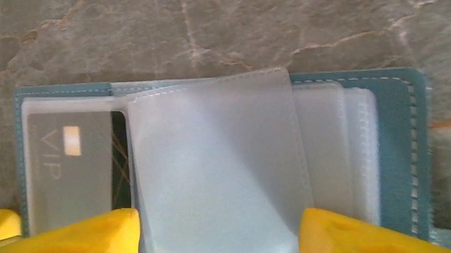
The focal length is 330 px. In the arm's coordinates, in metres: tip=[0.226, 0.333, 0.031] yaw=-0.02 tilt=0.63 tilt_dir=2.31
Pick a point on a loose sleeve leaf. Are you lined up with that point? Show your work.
Loose sleeve leaf: at (217, 171)
Going straight down, the gripper lands at: (225, 222)
Error right in the image ≈ -0.001 m
Error up in the image ≈ 0.014 m
Image right, in the arm's axes = (cos(yaw), sin(yaw)) = (cos(-0.02), sin(-0.02)) = (1.000, -0.020)
Image up, in the arm's axes = (-sin(yaw), cos(yaw)) = (0.020, 1.000)
Move = error right * image right + error up * image up = -0.001 * (1.000, -0.020) + 0.014 * (0.020, 1.000) = (-0.001, 0.014) m
New position = tip + move = (0.226, 0.333) + (-0.001, 0.014) = (0.225, 0.347) m
Length of the move = sqrt((-0.001)^2 + 0.014^2) = 0.014 m
Lined up (within 0.02 m)? 0.014 < 0.02, so yes
